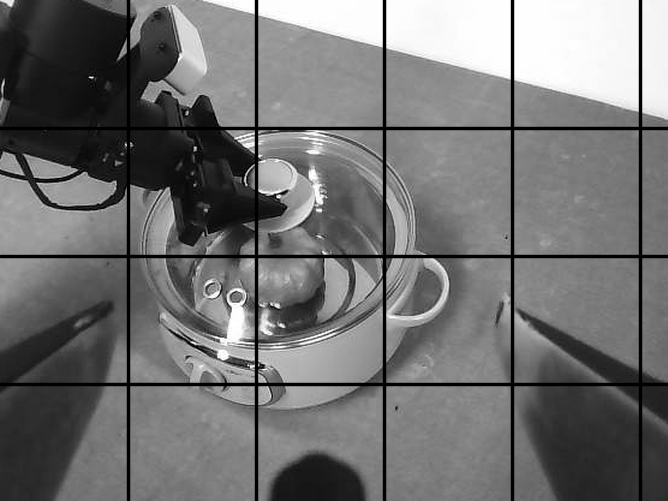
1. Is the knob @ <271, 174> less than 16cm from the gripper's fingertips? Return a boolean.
False
